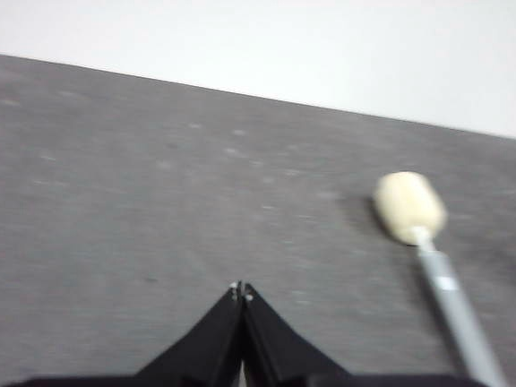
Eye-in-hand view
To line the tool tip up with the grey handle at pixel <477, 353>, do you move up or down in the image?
down
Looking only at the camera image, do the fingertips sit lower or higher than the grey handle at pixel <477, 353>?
Higher
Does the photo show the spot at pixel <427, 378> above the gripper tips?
No
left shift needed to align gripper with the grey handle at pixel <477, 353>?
No
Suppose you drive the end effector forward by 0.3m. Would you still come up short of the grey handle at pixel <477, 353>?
No
